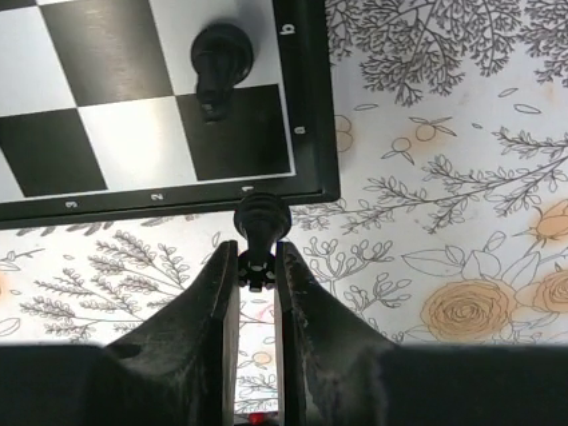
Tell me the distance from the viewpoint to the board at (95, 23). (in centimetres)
Somewhere near 14.2 centimetres.
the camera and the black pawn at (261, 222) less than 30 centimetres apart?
yes
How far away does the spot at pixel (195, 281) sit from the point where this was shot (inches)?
Depth: 4.5 inches.
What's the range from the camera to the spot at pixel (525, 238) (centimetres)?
Depth: 20.8 centimetres.
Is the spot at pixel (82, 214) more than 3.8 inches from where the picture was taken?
yes
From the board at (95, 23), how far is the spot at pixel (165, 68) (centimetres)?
approx 2.3 centimetres
